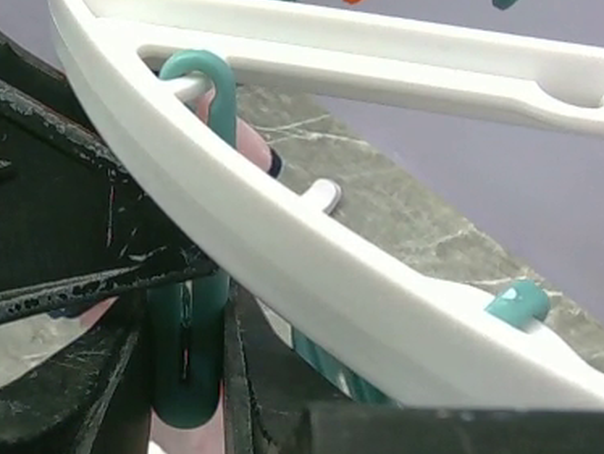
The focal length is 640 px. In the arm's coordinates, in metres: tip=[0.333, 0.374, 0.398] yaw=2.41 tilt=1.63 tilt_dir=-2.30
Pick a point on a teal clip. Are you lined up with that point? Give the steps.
Teal clip: at (189, 364)
Where the gripper would land if it went straight down: (188, 293)
Error right in the picture ≈ 0.002 m
Error up in the picture ≈ -0.024 m
Picture right, in the arm's axes = (cos(yaw), sin(yaw)) = (cos(2.41), sin(2.41)) = (-0.744, 0.668)
Picture up, in the arm's axes = (-sin(yaw), cos(yaw)) = (-0.668, -0.744)
Move = error right × picture right + error up × picture up = 0.002 × (-0.744, 0.668) + (-0.024) × (-0.668, -0.744) = (0.015, 0.019) m
Target = tip + move = (0.333, 0.374) + (0.015, 0.019) = (0.348, 0.393) m
Length of the move = √(0.015² + 0.019²) = 0.024 m
Lined up (within 0.02 m)? 0.024 ≥ 0.02, so no
